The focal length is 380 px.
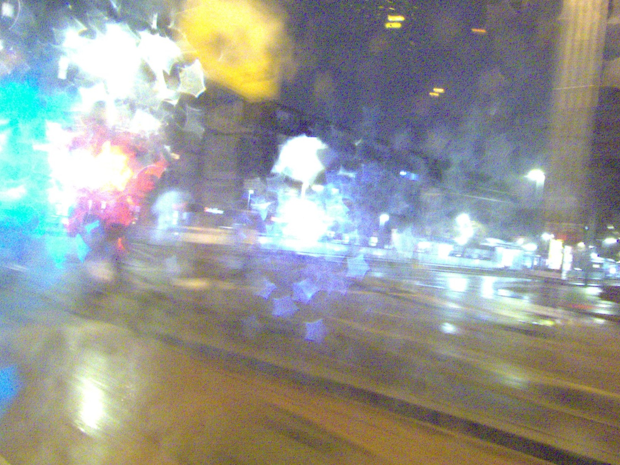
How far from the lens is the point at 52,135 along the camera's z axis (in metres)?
34.4

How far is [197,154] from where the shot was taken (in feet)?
151

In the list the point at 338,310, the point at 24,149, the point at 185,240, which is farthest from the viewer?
the point at 24,149

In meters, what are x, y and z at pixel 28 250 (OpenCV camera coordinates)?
(-6.13, 0.39, 8.31)

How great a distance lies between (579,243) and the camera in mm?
16740

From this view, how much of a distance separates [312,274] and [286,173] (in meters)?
41.3

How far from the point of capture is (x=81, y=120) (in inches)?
266

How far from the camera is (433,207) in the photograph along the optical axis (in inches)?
486

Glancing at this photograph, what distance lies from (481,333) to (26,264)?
30.7 ft

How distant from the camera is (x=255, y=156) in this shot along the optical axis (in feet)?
146

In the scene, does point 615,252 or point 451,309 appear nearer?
point 451,309

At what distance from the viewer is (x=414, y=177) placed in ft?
228

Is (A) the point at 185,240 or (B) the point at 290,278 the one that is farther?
(A) the point at 185,240

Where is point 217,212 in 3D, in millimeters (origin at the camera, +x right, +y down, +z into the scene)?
(-1364, -283, 5634)

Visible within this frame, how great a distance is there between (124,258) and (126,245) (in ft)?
0.83

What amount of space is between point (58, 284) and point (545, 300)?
8.84 meters

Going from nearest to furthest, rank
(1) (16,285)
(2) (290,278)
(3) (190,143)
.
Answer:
(2) (290,278), (1) (16,285), (3) (190,143)

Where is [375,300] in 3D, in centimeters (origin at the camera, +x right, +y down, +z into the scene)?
(159, 158, 921)

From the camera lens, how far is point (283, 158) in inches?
1762

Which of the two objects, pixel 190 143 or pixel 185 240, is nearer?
pixel 185 240

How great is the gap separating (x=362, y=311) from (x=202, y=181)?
4277cm

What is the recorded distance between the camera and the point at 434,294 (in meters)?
13.7

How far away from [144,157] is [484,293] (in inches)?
1390
